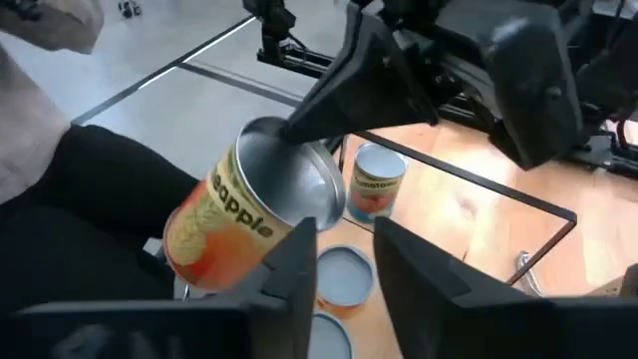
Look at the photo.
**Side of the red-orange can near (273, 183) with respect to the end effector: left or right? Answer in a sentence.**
Relative to my fingers, the red-orange can near (273, 183) is on my left.

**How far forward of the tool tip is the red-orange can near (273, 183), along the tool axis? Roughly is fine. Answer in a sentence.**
Depth-wise, along the approach, the red-orange can near (273, 183) lies in front of the fingers by 7 centimetres.

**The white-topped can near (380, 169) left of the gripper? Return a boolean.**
false

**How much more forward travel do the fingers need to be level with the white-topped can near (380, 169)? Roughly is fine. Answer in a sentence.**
Along the gripper's pointing direction, the white-topped can near (380, 169) lies ahead of the fingertips by 27 centimetres.

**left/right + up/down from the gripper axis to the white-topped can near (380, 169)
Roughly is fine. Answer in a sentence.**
To center the white-topped can near (380, 169) on the tool axis, the gripper moves 6 centimetres right and 7 centimetres down.

